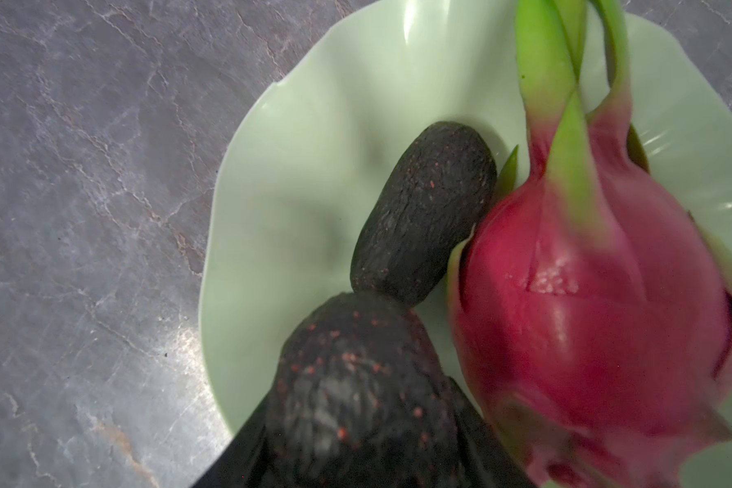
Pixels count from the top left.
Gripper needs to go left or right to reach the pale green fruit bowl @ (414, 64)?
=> Right
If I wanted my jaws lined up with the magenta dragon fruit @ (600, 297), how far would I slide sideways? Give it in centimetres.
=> Right by 6.7 cm
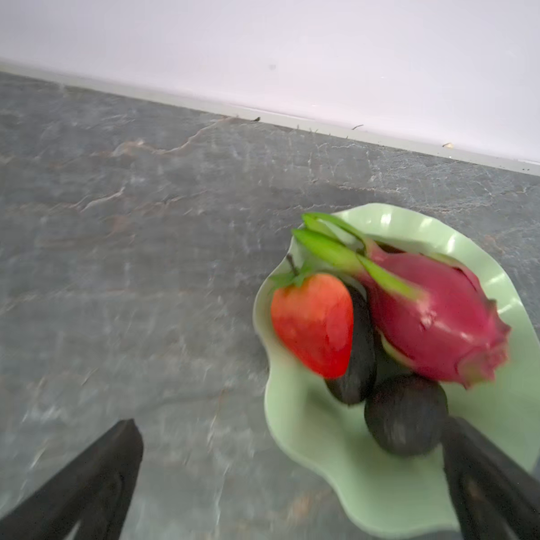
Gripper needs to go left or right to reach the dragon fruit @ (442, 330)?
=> Right
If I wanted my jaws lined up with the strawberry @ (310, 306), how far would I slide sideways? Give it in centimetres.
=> Right by 2.0 cm
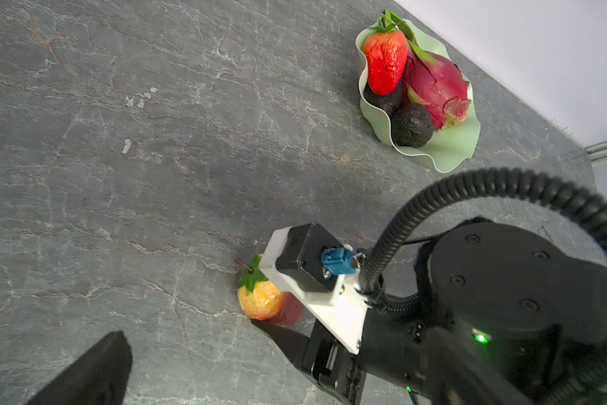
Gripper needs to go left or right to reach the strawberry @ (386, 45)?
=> Right
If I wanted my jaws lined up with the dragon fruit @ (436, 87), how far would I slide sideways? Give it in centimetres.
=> Right by 23.5 cm
